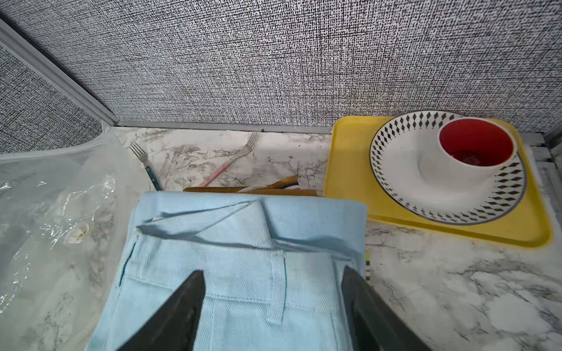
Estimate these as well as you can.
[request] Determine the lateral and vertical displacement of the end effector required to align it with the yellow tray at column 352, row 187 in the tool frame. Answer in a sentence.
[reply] To center the yellow tray at column 352, row 187 on the tool axis, the gripper moves 14.9 centimeters to the right and 10.9 centimeters down.
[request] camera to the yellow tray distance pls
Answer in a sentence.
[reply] In camera coordinates, the yellow tray has a depth of 38.2 centimeters.
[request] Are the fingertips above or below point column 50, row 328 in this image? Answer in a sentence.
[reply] The fingertips appear above point column 50, row 328 in the image.
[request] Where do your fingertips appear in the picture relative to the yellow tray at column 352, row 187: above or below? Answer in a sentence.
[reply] The fingertips appear below the yellow tray at column 352, row 187 in the picture.
